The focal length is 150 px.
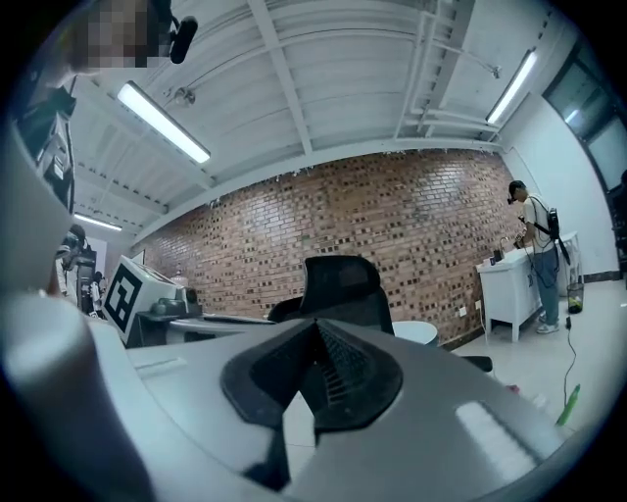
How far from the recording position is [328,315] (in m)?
0.451

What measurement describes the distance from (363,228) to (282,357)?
1512 millimetres

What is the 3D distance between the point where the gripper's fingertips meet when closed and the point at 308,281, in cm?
28.4

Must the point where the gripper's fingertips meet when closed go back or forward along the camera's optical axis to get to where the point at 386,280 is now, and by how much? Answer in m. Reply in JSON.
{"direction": "forward", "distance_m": 1.234}

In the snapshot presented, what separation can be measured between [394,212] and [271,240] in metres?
1.378

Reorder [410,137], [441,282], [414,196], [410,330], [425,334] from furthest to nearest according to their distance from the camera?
1. [410,137]
2. [414,196]
3. [441,282]
4. [410,330]
5. [425,334]

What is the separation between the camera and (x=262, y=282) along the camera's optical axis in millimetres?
1552

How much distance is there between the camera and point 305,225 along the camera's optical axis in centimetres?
158.9

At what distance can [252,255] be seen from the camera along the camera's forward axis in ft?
5.364

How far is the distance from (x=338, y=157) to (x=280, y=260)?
1439 millimetres

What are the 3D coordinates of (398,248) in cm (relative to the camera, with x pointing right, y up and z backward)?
(81.2, -0.7, -137.5)

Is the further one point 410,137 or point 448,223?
point 410,137

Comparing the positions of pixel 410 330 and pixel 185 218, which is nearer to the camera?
pixel 410 330

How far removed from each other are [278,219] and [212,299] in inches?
53.70

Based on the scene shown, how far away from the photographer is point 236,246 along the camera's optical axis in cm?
169.4

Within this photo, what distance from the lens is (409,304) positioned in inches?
49.36

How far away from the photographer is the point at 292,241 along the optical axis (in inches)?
62.20

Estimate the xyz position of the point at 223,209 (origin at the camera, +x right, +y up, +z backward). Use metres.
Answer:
(-1.319, 0.544, -1.846)

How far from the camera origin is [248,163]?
1.921 m

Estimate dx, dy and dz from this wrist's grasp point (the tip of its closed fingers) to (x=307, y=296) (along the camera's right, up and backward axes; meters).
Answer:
(-0.020, -0.076, -0.272)

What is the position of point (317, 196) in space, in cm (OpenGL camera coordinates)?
(0.6, 58.5, -163.2)

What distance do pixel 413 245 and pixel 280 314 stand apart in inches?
57.80

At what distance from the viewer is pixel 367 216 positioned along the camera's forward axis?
1491 millimetres

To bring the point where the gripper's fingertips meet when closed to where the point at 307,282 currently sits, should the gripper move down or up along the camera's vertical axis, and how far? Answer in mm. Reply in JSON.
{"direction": "down", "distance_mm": 40}

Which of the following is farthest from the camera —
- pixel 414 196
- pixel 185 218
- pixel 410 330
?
pixel 185 218

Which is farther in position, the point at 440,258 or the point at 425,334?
the point at 440,258

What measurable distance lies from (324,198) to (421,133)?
181.8 cm
